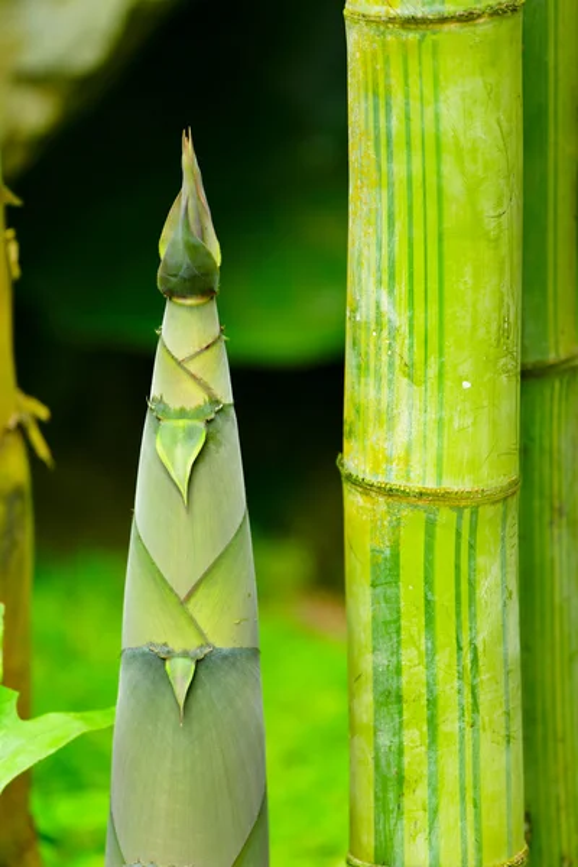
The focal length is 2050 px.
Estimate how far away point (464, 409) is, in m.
1.02
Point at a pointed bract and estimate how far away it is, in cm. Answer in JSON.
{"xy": [190, 239], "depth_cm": 94.5}
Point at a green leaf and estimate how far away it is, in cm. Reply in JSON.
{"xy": [179, 450], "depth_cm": 97.2}
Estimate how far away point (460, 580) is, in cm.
104.1
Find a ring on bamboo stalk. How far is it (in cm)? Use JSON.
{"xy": [431, 492], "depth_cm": 102.8}
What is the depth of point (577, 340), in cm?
115.7
